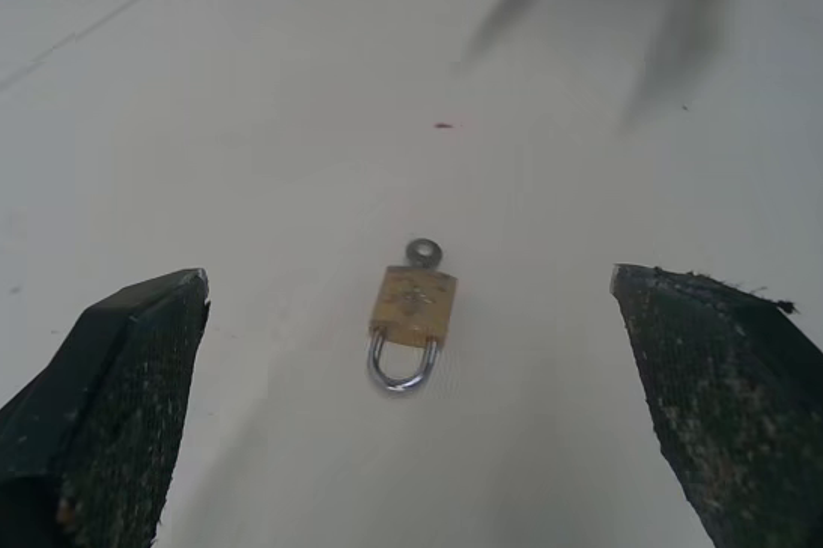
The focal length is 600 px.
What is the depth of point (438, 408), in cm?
17.0
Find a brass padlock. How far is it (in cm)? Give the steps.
Pixel: (416, 298)
Edge pixels: (374, 305), (446, 326)
Size in the image = √((446 - 374)² + (326 - 305)²) = 75 px
Physical size ≈ 2.5 cm
Distance = focal length · physical size / size in the image = 600 · 2.5 / 75 = 20.0 cm
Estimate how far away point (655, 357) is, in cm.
8.9
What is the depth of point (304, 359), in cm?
19.0
